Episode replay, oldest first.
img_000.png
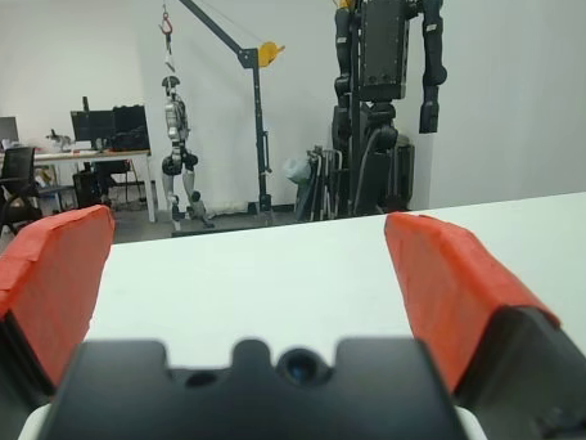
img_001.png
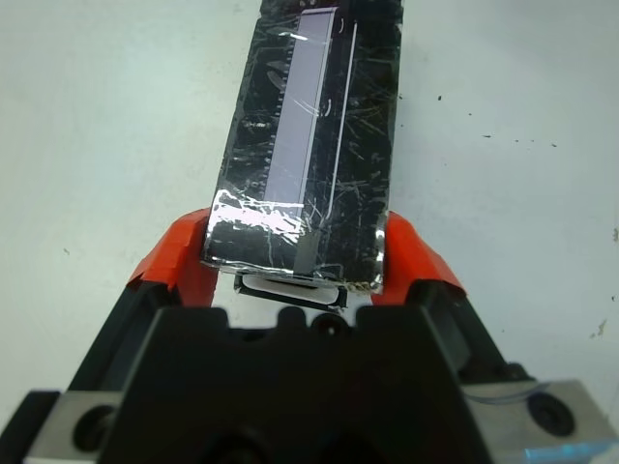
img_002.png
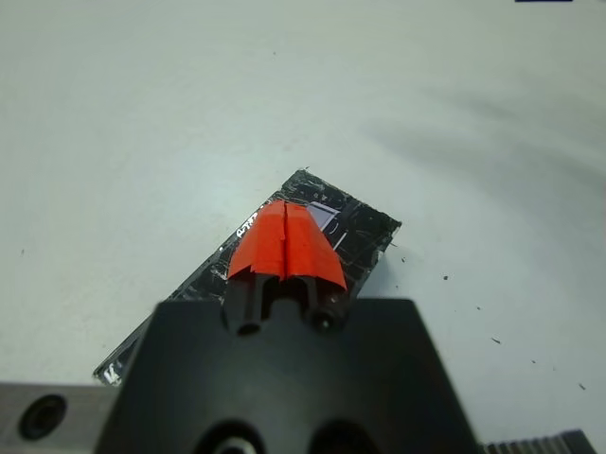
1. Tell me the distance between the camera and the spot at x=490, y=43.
The camera is 30 centimeters from the spot at x=490, y=43.
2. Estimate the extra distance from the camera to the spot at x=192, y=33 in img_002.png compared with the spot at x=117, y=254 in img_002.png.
I'd say 11 centimeters.
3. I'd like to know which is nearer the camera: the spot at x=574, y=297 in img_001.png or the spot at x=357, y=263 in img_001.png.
The spot at x=357, y=263 in img_001.png is nearer the lens.
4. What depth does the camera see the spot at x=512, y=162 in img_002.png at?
Around 21 centimeters.
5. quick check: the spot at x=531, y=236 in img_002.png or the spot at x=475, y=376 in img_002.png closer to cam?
Closer: the spot at x=475, y=376 in img_002.png
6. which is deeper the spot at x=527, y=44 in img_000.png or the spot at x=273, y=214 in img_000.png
The spot at x=273, y=214 in img_000.png lies farther out.
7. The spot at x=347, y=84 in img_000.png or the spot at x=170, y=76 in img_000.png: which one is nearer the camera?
The closer one is the spot at x=347, y=84 in img_000.png.
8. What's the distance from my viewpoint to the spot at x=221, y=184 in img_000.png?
Looks like 364 centimeters.
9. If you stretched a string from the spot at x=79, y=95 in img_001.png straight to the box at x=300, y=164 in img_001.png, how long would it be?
That's roughly 14 centimeters.
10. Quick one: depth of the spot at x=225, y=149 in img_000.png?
It's roughly 357 centimeters from the lens.
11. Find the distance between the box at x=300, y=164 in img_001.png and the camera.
Around 10 centimeters.
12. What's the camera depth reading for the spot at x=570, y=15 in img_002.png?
It's roughly 36 centimeters from the lens.
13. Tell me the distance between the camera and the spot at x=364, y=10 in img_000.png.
About 191 centimeters.
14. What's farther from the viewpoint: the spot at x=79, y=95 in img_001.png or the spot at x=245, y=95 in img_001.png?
The spot at x=79, y=95 in img_001.png.
